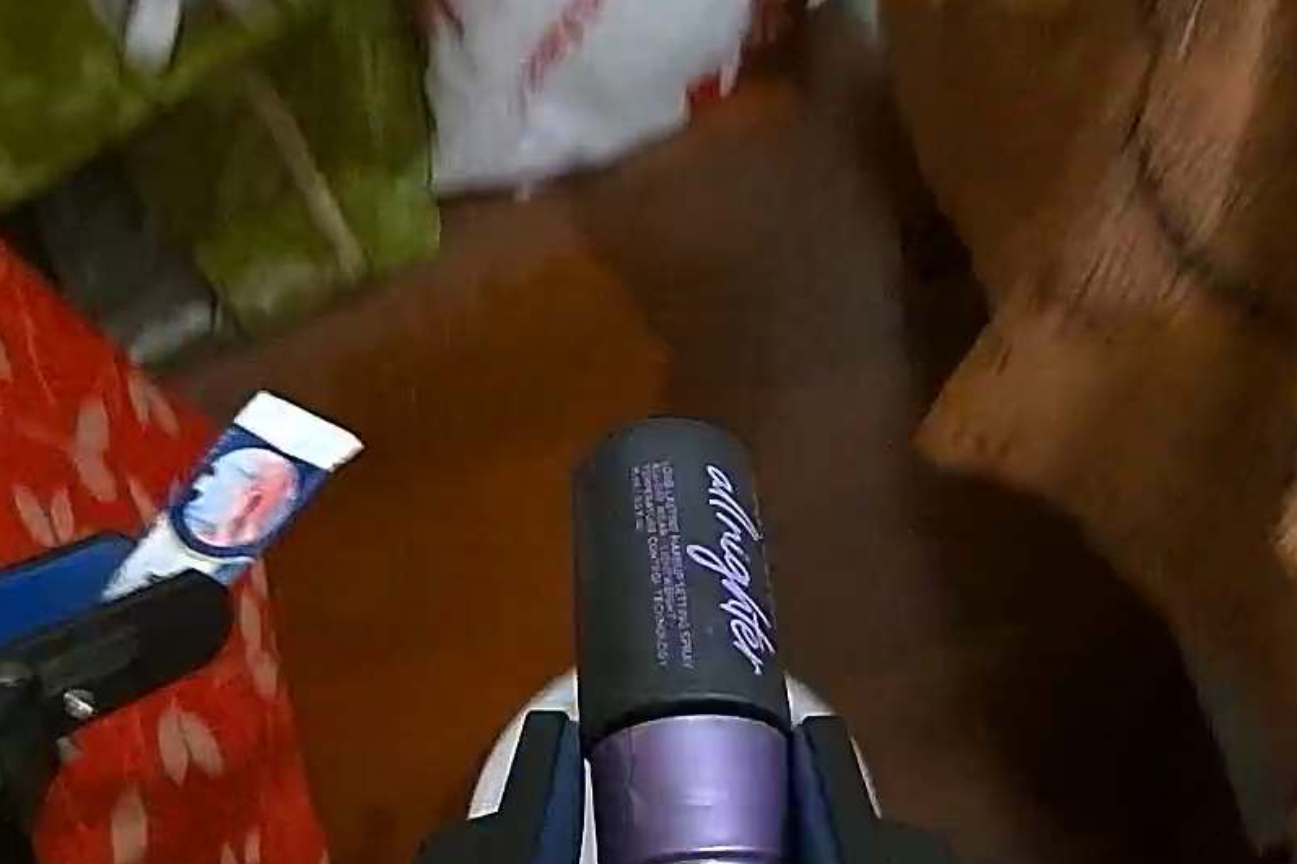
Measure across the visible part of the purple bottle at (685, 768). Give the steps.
Actual span ≈ 2.2 cm
Edges: (589, 774), (787, 763)
Span in the image = sqrt((787 - 589)^2 + (774 - 763)^2) = 198 px
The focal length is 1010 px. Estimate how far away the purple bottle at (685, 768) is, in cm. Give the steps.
Depth = focal length * actual span / span in the image = 1010 * 2.2 / 198 = 11.2 cm
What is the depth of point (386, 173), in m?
0.749
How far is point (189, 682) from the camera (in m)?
0.553
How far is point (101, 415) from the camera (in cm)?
55.6
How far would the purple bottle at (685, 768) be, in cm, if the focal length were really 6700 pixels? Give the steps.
Depth = focal length * actual span / span in the image = 6700 * 2.2 / 198 = 74.4 cm
